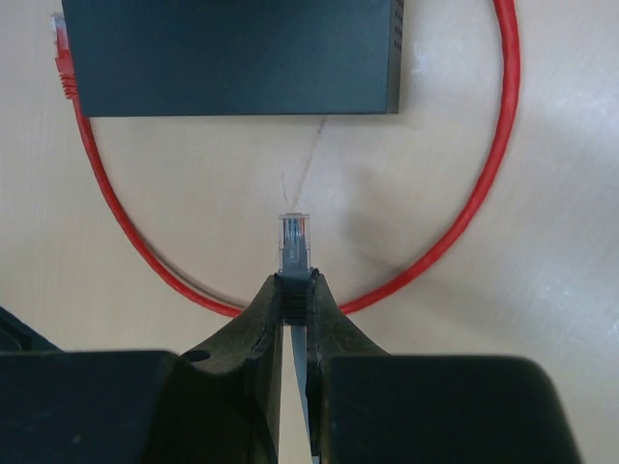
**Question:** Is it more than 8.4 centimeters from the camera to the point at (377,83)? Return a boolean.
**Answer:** True

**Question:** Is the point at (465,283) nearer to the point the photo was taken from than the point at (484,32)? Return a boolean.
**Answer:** False

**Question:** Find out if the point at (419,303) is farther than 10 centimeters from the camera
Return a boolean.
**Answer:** True

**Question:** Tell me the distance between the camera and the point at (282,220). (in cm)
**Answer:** 14.4

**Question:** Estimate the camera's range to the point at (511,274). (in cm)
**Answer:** 16.3

